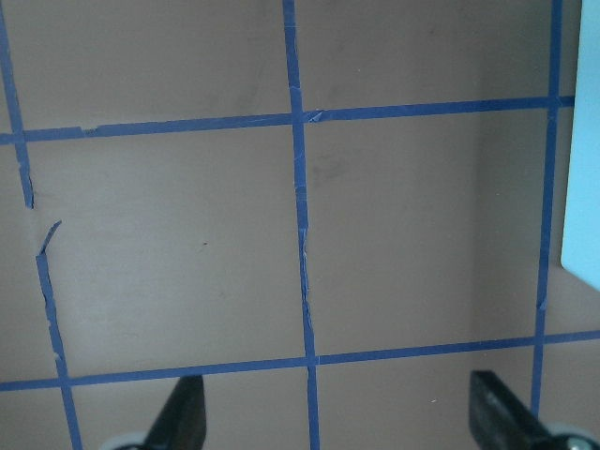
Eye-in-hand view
What's the camera depth reading for the surface at x=519, y=357? Roughly is fine. The depth is 46 centimetres.
What's the camera depth reading for the surface at x=339, y=352? Roughly is fine. The depth is 45 centimetres.
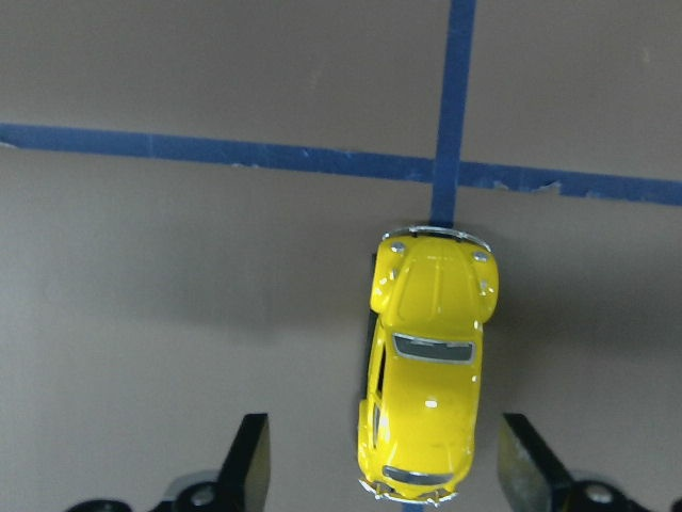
What's the camera depth reading for the surface at x=322, y=357? Roughly is fine. The depth is 21 centimetres.
What's the camera depth reading for the surface at x=467, y=114? Roughly is fine. The depth is 20 centimetres.
